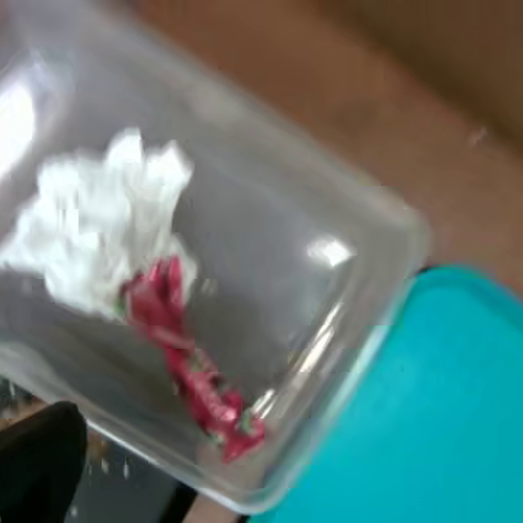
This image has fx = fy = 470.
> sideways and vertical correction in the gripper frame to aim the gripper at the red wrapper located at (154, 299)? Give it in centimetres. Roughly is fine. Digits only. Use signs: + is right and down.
-10, 8
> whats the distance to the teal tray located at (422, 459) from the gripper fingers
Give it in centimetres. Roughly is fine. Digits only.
30
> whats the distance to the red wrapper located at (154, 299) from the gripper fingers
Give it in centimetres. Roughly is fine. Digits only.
23
